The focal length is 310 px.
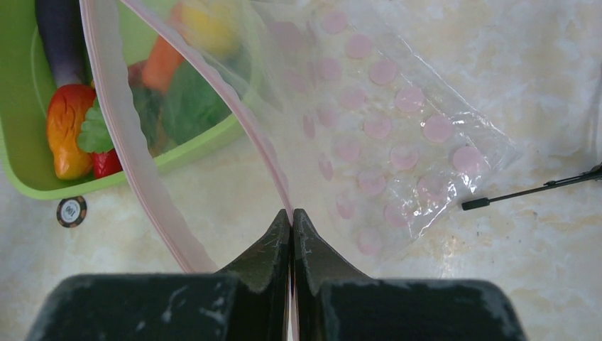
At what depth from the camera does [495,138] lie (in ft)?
0.96

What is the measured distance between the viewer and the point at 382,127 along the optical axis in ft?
1.03

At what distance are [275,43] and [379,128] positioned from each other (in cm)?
15.4

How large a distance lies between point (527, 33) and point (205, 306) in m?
0.39

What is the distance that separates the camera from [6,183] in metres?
0.39

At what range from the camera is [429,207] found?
0.29 meters

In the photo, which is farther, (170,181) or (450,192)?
(170,181)

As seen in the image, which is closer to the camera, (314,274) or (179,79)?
(314,274)

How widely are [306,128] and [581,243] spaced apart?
0.886ft

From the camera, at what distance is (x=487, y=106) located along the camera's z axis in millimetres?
299

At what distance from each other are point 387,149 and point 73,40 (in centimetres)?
39.5

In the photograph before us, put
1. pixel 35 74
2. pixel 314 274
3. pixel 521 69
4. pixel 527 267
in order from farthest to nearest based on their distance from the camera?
pixel 35 74, pixel 521 69, pixel 527 267, pixel 314 274

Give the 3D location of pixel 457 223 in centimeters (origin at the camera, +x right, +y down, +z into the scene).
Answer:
(14.6, 4.8, 28.6)

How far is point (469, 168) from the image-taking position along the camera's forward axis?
29.2 centimetres

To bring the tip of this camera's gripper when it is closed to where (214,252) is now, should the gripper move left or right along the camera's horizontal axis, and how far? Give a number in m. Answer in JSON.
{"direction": "left", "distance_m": 0.088}

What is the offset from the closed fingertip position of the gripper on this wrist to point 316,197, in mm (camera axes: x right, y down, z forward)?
(20, 5, 164)

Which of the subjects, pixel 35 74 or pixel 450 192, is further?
pixel 35 74

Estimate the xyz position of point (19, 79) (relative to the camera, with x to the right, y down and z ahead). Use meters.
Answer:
(-0.316, -0.104, 0.341)

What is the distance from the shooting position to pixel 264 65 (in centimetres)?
34.2

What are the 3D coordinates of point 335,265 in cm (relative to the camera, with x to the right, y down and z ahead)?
(0.9, 2.5, 8.3)

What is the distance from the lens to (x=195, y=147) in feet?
0.86

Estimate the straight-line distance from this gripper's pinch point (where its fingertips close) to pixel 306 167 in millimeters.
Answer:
173

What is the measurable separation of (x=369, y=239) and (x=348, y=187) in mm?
54

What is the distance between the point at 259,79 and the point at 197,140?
0.11m

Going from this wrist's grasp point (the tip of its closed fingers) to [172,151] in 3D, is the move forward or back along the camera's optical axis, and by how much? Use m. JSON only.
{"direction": "forward", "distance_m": 0.112}

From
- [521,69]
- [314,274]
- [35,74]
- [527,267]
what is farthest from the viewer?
[35,74]

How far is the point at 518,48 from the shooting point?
0.30 meters
